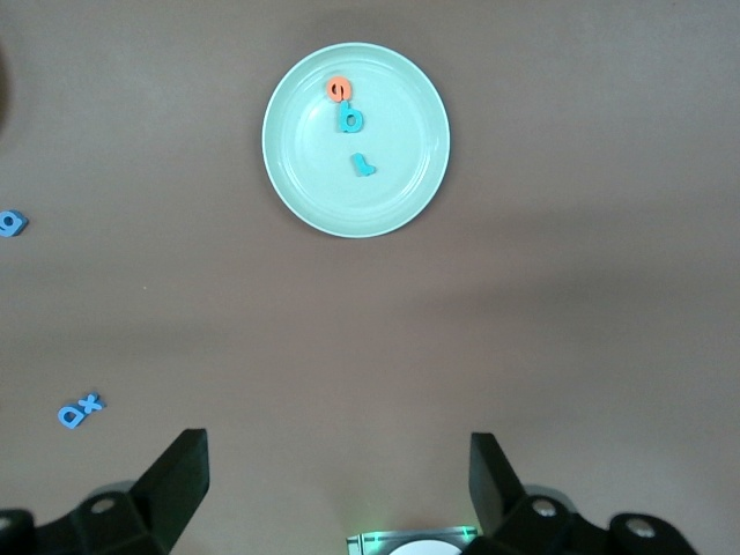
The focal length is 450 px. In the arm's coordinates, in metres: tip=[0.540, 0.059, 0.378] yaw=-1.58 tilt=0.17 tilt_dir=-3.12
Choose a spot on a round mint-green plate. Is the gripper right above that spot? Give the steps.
Round mint-green plate: at (401, 139)
Where the gripper would land: (358, 240)
Error right in the picture ≈ 0.049 m
Error up in the picture ≈ 0.114 m
Picture right, in the arm's axes = (cos(yaw), sin(yaw)) = (cos(-1.58), sin(-1.58)) = (-0.009, -1.000)
Picture up, in the arm's axes = (-sin(yaw), cos(yaw)) = (1.000, -0.009)
Move = error right × picture right + error up × picture up = 0.049 × (-0.009, -1.000) + 0.114 × (1.000, -0.009) = (0.114, -0.050) m
Target = tip + move = (0.540, 0.059) + (0.114, -0.050) = (0.654, 0.009) m
Length of the move = √(0.114² + (-0.050)²) = 0.124 m
Lined up (within 0.02 m)? 0.124 ≥ 0.02, so no
